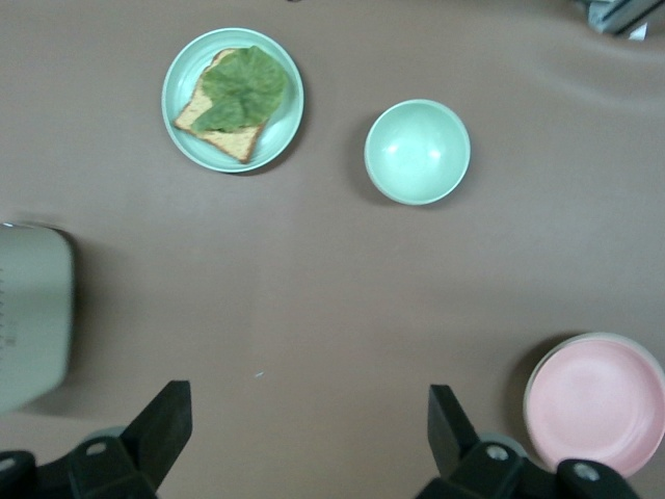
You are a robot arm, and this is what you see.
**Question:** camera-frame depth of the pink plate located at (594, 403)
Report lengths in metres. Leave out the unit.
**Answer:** 0.57

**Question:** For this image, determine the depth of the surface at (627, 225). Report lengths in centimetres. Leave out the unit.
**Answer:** 57

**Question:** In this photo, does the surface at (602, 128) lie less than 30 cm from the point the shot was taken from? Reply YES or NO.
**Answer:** NO

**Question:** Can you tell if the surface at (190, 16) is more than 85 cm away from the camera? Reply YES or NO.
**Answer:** NO

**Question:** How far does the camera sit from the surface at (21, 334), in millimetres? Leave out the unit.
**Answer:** 506

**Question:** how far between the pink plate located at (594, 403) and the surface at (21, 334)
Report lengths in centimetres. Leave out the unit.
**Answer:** 78

